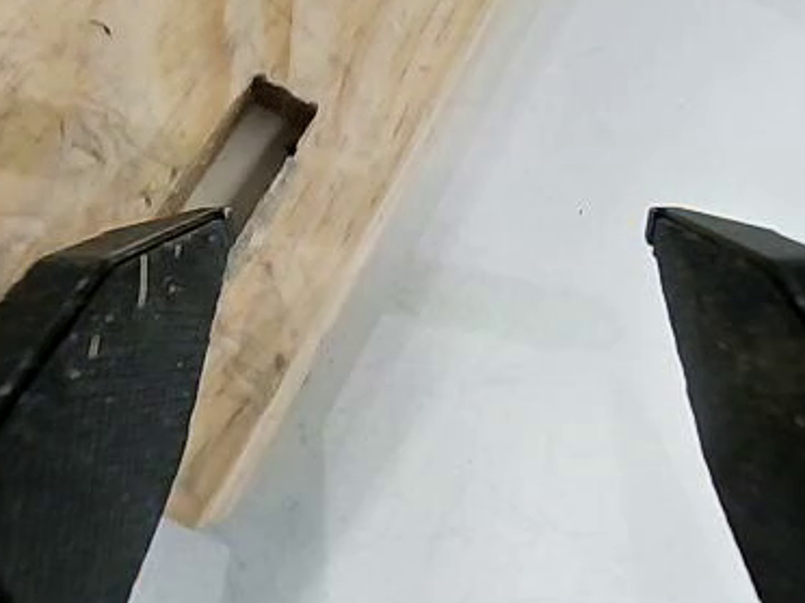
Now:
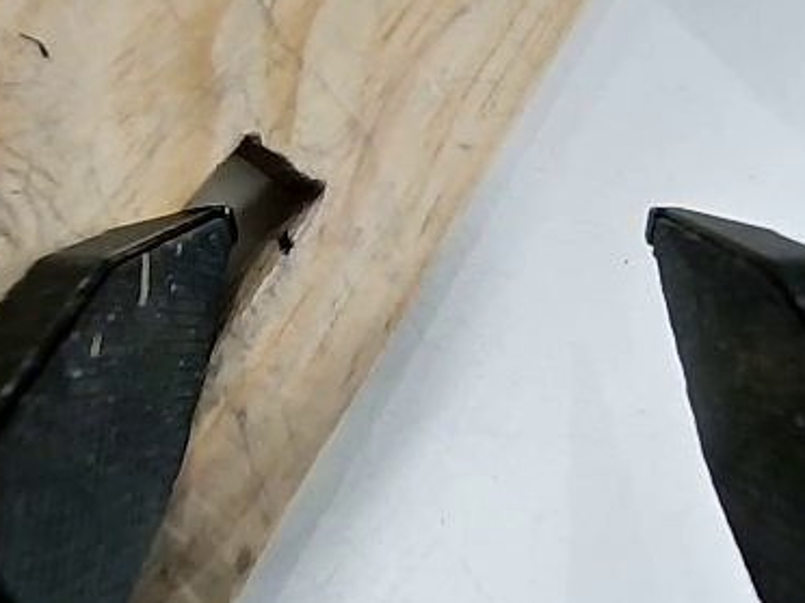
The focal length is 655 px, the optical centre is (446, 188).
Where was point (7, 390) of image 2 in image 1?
on the gripper
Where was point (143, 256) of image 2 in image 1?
on the gripper
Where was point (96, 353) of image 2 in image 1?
on the gripper
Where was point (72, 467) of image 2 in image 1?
on the gripper
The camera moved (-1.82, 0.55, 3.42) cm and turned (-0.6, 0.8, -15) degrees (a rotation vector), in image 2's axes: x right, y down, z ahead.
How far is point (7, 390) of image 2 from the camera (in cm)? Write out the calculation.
Same point in image 1: it moves with the camera, so can't triangulate
Depth by eye ≈ 5.6 cm
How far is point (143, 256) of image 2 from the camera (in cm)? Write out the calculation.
Same point in image 1: it moves with the camera, so can't triangulate
Depth by eye ≈ 7.6 cm
